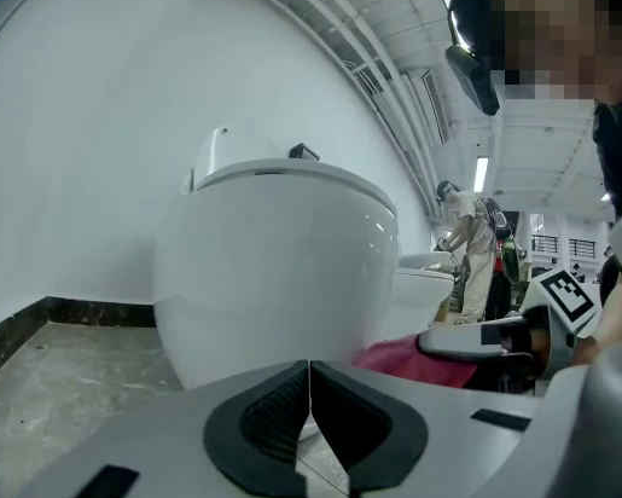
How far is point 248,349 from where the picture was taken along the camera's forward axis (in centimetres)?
15.5

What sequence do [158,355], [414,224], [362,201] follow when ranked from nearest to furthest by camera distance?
[362,201] < [158,355] < [414,224]

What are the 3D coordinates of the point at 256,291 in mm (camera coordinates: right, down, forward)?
(-52, 40, 166)

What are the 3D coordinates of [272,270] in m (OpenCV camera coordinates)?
(-0.036, 0.020, 0.168)

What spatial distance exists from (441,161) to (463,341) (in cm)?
392.7

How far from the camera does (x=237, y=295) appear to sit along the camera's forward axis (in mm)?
168

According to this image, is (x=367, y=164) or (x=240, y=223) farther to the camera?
(x=367, y=164)

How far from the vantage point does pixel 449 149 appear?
98.53 inches

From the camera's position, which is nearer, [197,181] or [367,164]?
[197,181]

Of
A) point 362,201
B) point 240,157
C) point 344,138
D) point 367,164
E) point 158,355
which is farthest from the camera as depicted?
point 367,164

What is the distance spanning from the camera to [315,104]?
1.264m

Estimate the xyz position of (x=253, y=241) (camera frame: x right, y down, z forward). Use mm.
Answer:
(-56, -8, 173)

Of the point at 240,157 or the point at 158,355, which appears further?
the point at 240,157

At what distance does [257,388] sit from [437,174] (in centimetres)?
440.1

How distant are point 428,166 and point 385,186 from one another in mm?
1338

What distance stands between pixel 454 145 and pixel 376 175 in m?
1.857

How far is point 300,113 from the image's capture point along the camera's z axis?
1140 millimetres

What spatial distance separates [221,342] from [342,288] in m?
0.138

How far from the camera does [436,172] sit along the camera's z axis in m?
3.150

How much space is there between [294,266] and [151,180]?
768 mm

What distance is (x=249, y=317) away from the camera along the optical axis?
163mm

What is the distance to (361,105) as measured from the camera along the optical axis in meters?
1.824

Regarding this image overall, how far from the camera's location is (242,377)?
0.076 m
